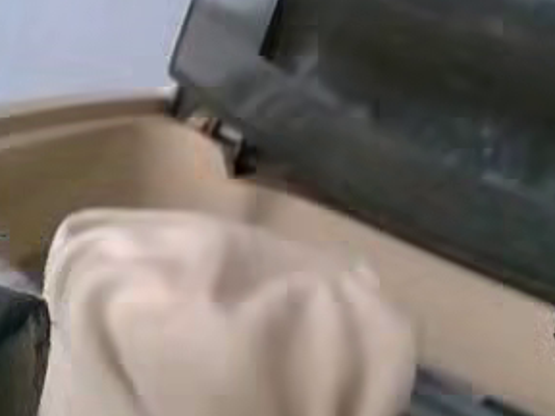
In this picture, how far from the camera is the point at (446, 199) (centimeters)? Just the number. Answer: 47.1
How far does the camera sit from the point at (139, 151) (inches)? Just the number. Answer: 18.5
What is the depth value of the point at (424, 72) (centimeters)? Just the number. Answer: 47.9
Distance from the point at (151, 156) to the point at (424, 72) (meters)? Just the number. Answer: 0.174
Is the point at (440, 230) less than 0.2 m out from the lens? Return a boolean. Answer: False
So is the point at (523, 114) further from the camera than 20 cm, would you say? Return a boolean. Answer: True
